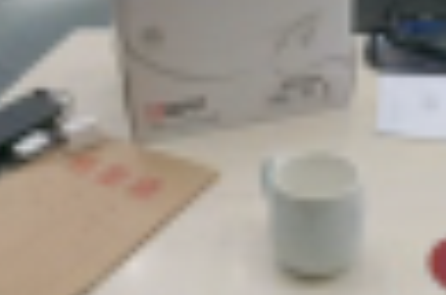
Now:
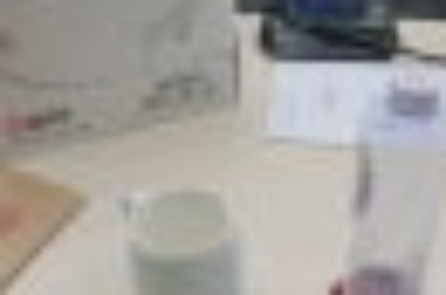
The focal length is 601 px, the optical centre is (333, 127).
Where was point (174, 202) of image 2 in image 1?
[308, 164]
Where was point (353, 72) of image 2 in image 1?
out of view
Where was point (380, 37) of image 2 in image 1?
out of view
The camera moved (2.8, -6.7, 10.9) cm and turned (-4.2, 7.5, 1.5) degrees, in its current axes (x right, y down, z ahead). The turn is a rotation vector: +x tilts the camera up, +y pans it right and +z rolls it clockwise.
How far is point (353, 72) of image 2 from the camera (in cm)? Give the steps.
In image 1: out of view, so can't triangulate
Estimated depth: about 87.0 cm
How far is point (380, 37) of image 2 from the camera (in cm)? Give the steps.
In image 1: out of view, so can't triangulate
Estimated depth: about 93.3 cm
